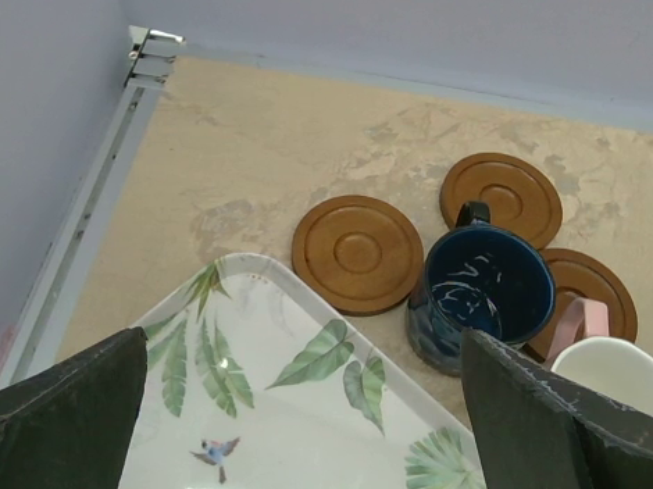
If one sentence says the navy cup located at 484,281 is not left of centre and another says the navy cup located at 484,281 is not right of centre, which sentence is wrong, the first or the second? -> The second.
If the image were rotated by two quarter turns, would the navy cup located at 484,281 sit on the right or left? -> Left.
